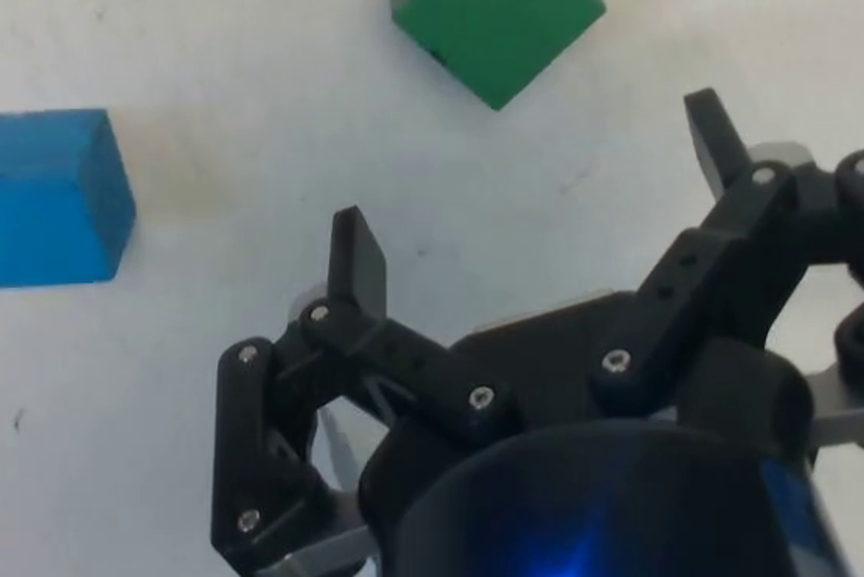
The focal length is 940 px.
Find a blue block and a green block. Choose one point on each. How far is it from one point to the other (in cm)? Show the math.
Blue block: at (39, 196), depth ≈ 34.2 cm
Green block: at (499, 2), depth ≈ 30.1 cm
Gap across the image ≈ 17.1 cm
Depth gap = 34.2 - 30.1 = 4.1 cm
Total distance = √(gap across the image² + depth gap²) = √(17.1² + 4.1²) = 17.6 cm
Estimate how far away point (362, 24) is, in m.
0.357
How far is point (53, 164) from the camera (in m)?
0.345
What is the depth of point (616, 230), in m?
0.418
